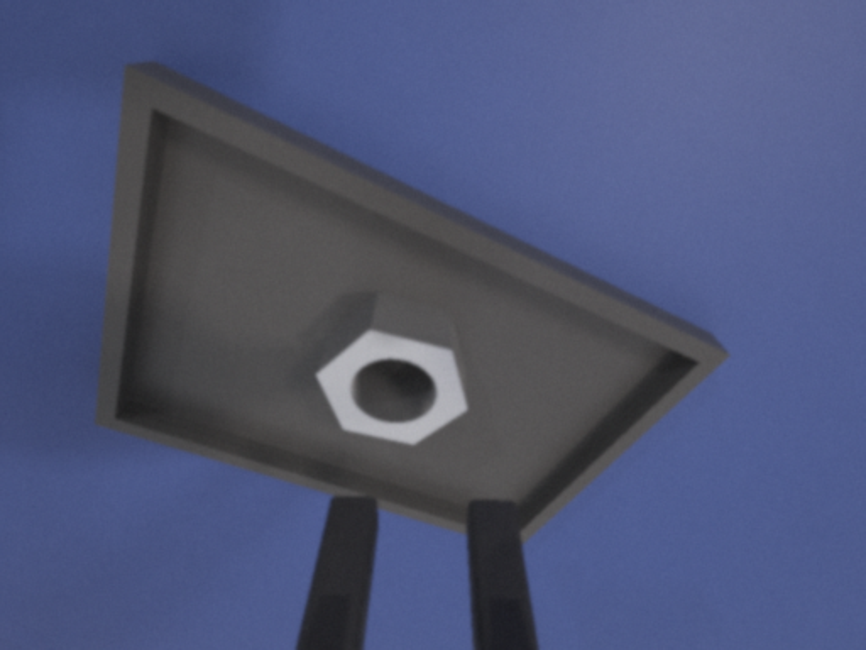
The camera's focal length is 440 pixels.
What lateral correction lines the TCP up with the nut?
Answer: Left by 1.3 cm.
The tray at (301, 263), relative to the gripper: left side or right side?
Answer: Left.
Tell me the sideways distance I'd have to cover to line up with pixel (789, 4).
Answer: Right by 7.7 cm.
